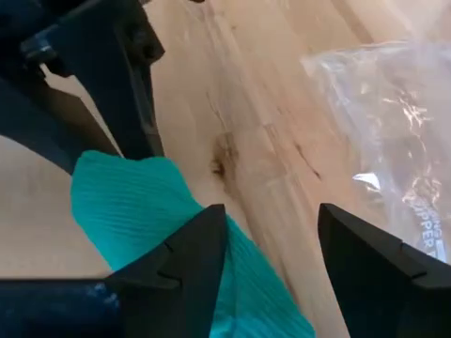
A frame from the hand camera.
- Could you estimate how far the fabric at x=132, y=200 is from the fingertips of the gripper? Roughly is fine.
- Around 5 cm, I'd say.
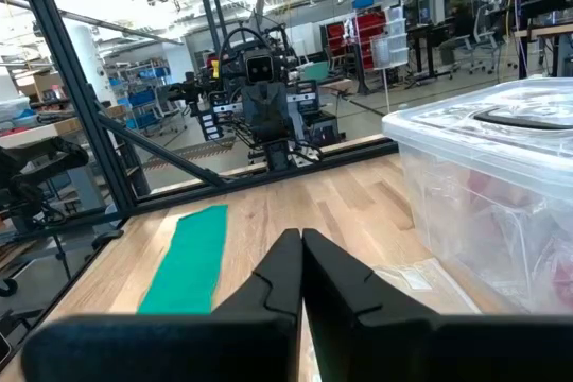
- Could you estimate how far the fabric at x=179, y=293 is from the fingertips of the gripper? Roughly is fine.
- Around 37 cm, I'd say.
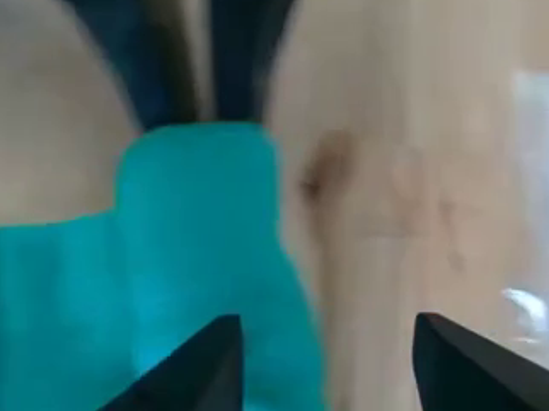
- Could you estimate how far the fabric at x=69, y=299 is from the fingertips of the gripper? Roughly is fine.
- Around 8 cm, I'd say.
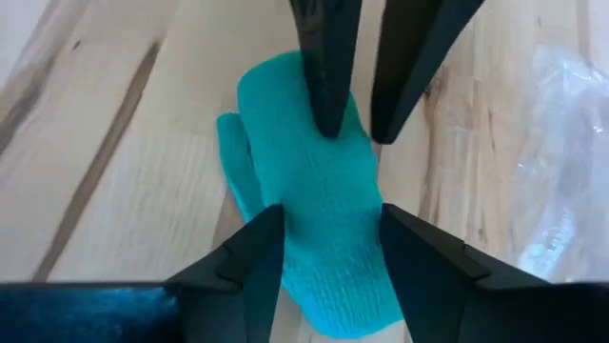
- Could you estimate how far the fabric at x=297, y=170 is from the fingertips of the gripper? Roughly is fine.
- Around 2 cm, I'd say.
